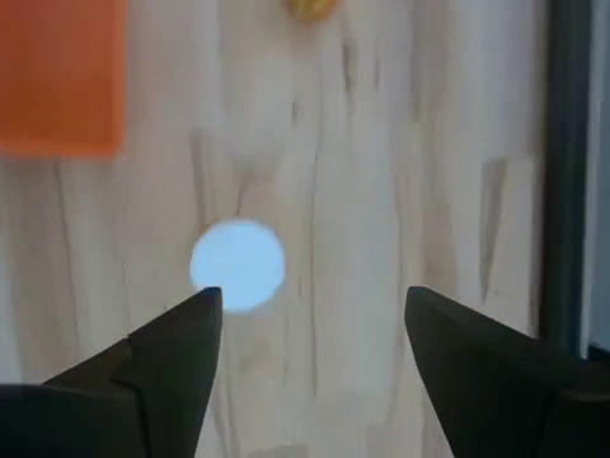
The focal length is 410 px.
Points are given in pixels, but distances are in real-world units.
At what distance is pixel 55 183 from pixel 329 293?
183 millimetres

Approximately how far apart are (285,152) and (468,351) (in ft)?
0.659

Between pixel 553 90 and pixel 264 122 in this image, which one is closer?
pixel 264 122

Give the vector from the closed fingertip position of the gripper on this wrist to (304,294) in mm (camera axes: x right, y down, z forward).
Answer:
(-4, 24, 165)

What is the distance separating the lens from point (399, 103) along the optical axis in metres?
0.277

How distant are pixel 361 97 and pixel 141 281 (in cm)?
18.2

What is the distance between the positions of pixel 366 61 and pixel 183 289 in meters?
0.186

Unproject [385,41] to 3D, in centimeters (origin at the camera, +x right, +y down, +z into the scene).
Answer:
(5.1, -12.1, 27.0)

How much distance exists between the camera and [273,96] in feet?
0.840

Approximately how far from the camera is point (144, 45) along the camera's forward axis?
0.234m

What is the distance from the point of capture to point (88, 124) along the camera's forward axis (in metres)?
0.229

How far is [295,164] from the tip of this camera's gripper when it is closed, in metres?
0.166

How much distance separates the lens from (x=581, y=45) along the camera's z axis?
0.288 meters

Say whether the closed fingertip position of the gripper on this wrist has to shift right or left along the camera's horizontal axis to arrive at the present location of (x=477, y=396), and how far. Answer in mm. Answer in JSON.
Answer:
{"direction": "right", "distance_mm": 28}

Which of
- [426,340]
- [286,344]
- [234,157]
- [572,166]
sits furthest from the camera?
[572,166]

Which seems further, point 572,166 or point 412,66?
point 572,166

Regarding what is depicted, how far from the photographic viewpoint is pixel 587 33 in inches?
11.34

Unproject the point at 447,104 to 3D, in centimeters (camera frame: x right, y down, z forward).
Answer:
(9.6, -8.3, 28.5)

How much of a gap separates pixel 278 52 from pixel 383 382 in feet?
0.761

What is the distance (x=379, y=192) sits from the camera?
28.0 centimetres

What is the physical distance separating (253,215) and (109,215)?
0.087m

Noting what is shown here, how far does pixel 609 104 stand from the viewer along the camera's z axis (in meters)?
1.303

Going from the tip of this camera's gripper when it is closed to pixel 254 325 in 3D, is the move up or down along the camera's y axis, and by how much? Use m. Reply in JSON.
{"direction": "down", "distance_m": 0.043}

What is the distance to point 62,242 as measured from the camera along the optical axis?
0.234 metres

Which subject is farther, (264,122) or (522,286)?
(522,286)

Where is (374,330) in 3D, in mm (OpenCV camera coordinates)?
(47, 70, 289)

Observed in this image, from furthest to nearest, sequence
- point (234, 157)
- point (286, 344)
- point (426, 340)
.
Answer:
point (286, 344)
point (234, 157)
point (426, 340)
